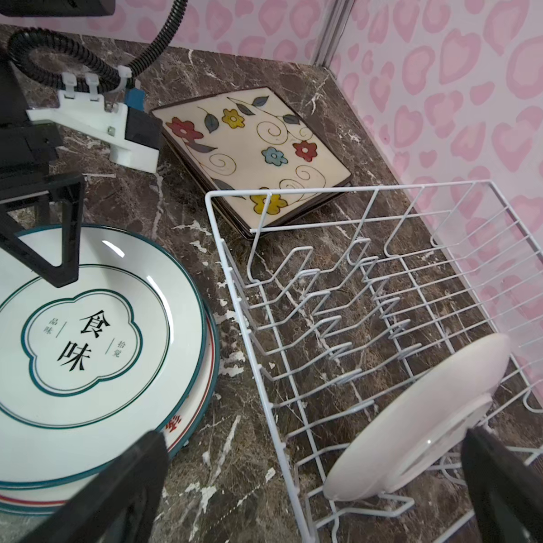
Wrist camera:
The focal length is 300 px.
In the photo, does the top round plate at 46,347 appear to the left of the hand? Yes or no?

Yes.

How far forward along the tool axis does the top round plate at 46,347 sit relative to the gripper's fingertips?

13.9 cm.

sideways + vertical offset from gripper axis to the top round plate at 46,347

Left 22.8 cm, down 8.0 cm.

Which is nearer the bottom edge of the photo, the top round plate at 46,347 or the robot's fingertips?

The robot's fingertips.

